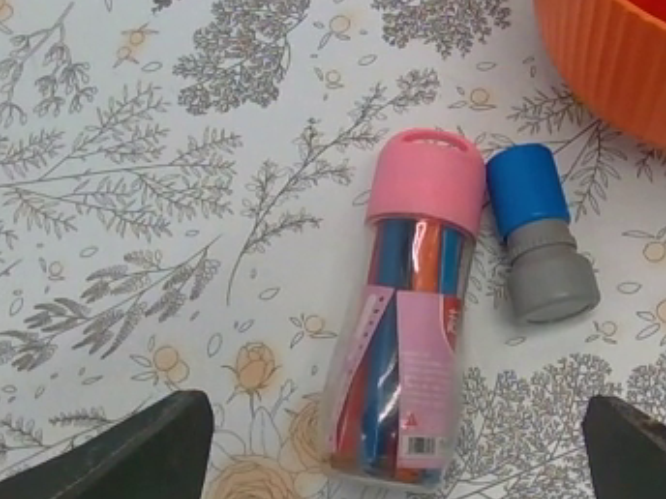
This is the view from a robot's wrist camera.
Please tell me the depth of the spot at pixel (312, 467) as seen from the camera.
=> Depth: 11.5 in.
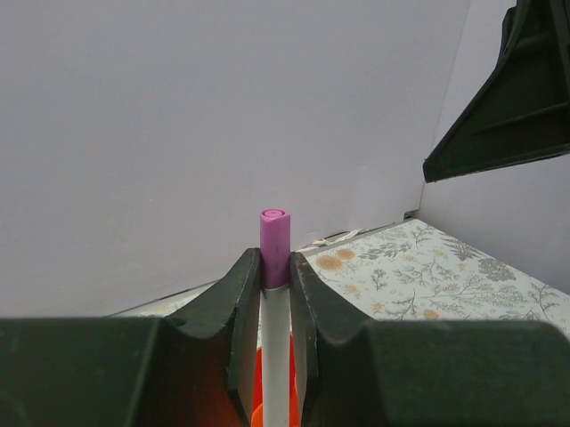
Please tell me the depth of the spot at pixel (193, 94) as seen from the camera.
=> Depth: 16.0 in.
